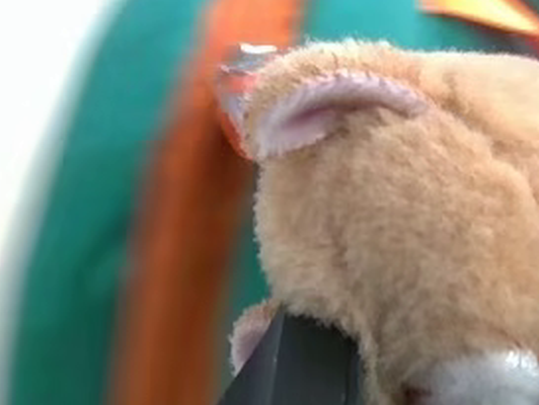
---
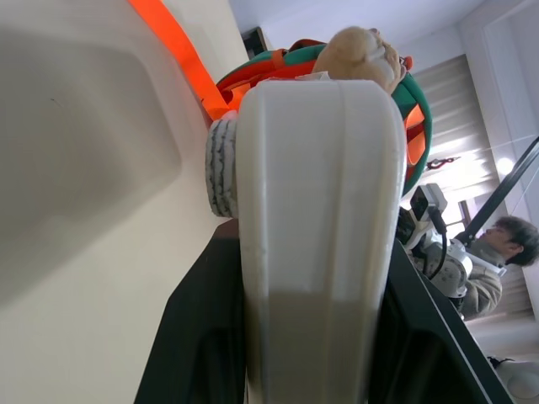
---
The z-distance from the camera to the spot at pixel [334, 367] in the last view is 6.1 centimetres.
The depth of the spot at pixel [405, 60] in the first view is 8.5 centimetres.
